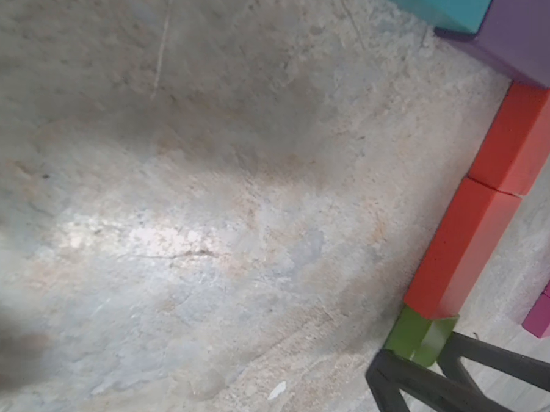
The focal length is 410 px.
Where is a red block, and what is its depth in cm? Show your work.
Pixel: (480, 211)
Endpoints: (424, 317), (492, 189)
Size in pixels = √((492 - 424)² + (317 - 189)²) = 145 px
Actual size ≈ 5.9 cm
Depth = focal length × actual size / size in pixels = 410 × 5.9 / 145 = 16.7 cm
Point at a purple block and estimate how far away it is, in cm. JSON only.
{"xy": [541, 8], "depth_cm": 12.4}
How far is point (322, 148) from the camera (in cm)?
12.0
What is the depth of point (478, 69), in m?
0.15
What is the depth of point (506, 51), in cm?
12.4
